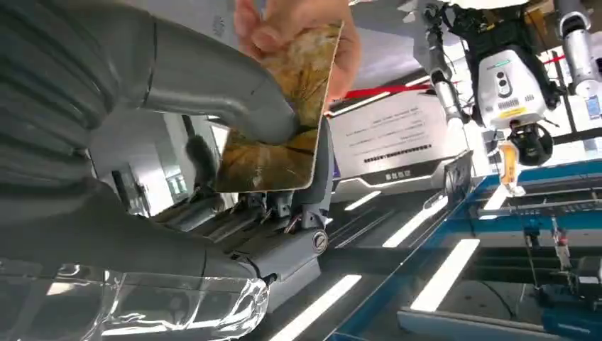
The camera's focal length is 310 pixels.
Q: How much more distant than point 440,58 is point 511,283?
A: The gap is 1.03 m.
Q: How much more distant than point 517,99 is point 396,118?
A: The gap is 4.79 m.
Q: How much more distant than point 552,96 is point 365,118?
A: The gap is 5.14 m.
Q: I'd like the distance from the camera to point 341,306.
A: The depth is 2.57 m.
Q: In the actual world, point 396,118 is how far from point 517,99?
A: ~4.93 m
